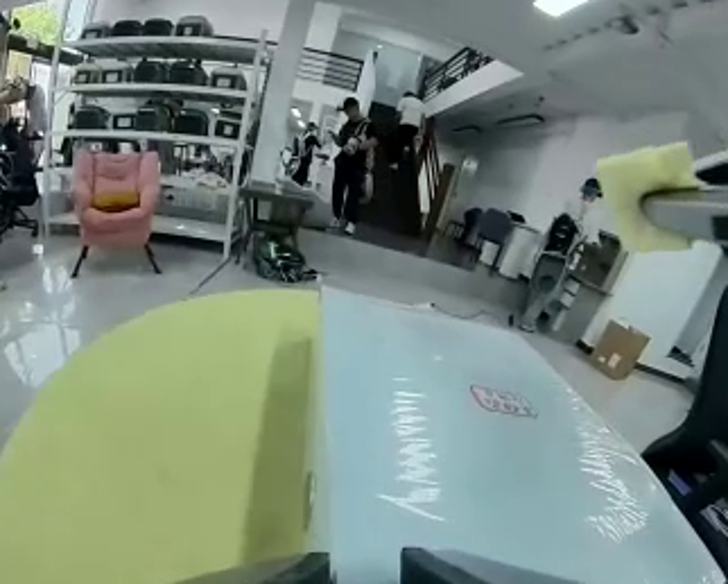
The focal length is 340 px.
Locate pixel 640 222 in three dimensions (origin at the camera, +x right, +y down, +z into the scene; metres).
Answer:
(0.214, -0.066, 0.235)

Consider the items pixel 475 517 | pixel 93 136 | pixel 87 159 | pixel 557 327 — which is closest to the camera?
pixel 475 517

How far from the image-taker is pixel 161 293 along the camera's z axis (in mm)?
2048

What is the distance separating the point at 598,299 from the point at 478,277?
1.336 metres

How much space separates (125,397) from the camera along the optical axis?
198 millimetres

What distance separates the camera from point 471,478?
0.463ft

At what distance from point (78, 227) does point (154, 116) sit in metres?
1.328

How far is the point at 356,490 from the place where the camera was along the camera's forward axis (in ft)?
0.391

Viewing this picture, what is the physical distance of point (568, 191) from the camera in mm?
4199

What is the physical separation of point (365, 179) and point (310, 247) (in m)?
1.302

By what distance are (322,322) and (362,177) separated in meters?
4.239

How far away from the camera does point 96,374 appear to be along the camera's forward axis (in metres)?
0.210

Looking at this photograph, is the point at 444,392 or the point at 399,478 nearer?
the point at 399,478

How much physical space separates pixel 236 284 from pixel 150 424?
2420 mm

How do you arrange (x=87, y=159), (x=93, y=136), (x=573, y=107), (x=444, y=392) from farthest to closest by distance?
1. (x=573, y=107)
2. (x=93, y=136)
3. (x=87, y=159)
4. (x=444, y=392)

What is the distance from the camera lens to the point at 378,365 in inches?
8.71

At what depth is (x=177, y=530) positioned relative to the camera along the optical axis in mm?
124

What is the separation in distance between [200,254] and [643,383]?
4767 mm

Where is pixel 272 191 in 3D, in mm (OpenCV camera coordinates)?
(-773, -883, 2967)

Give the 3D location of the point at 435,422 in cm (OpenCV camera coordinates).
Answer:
(4.0, 7.1, 17.7)

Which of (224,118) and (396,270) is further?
(396,270)

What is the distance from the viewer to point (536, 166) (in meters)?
4.885

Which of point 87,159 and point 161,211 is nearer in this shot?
point 87,159
